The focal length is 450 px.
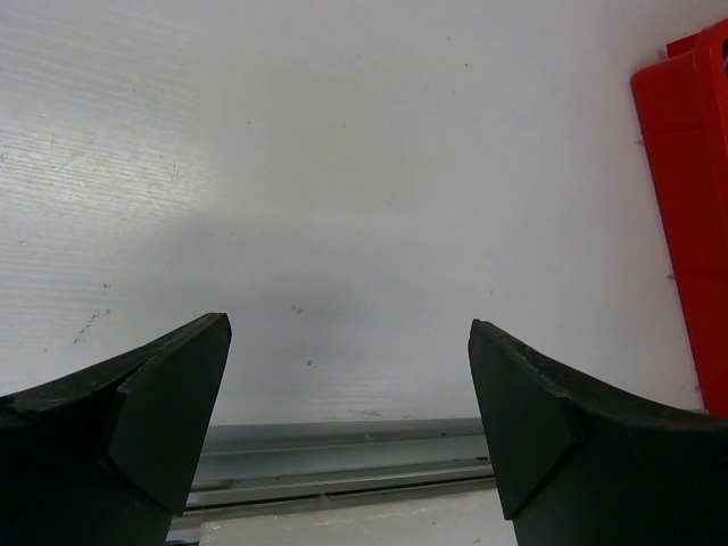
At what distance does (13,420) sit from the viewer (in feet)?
0.201

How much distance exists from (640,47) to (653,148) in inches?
3.59

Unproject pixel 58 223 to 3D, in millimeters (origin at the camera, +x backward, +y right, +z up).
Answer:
(-248, -171, 30)

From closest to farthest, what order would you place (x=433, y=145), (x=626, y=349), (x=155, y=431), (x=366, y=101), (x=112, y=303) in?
(x=155, y=431), (x=112, y=303), (x=366, y=101), (x=433, y=145), (x=626, y=349)

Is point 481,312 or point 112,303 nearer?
point 112,303

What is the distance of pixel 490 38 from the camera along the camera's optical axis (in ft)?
1.112

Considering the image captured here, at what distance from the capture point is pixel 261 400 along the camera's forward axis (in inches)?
12.09

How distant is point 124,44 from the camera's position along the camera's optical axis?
9.83 inches

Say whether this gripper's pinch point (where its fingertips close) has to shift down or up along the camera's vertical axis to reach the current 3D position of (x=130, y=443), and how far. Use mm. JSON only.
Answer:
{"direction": "down", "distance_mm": 17}

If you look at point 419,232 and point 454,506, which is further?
point 454,506

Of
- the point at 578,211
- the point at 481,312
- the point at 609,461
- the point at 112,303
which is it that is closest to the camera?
the point at 609,461

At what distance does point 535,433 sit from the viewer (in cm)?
9.1

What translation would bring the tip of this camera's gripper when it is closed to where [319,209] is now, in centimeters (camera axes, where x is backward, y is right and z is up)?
(-15.4, -2.4, 6.2)

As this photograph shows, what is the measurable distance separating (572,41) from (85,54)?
0.358m

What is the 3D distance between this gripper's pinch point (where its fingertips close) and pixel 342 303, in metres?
0.170

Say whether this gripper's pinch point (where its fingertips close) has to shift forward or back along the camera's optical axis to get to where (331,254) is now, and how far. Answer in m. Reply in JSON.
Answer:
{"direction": "forward", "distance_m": 0.162}

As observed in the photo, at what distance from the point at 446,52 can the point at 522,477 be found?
311mm

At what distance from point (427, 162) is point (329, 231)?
0.300 ft

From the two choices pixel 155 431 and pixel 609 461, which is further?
pixel 155 431

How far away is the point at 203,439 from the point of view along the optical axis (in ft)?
0.428

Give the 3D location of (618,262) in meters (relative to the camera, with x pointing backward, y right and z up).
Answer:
(-0.420, 0.241, 0.014)

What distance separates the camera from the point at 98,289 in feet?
0.854

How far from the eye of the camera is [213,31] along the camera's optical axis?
0.874ft

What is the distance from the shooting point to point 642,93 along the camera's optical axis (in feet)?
1.288

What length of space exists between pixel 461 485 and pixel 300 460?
15.2cm

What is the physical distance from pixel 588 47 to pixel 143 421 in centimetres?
43.3

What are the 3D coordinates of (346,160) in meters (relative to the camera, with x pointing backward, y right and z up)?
(-0.307, -0.012, 0.080)
